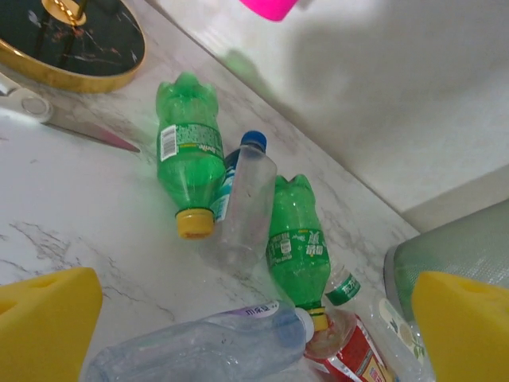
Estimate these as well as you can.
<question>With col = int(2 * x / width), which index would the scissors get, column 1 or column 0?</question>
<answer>Column 0.</answer>
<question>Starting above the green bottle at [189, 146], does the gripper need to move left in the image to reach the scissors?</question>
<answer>Yes.</answer>
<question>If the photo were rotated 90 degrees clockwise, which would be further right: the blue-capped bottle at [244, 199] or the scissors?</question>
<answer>The scissors.</answer>
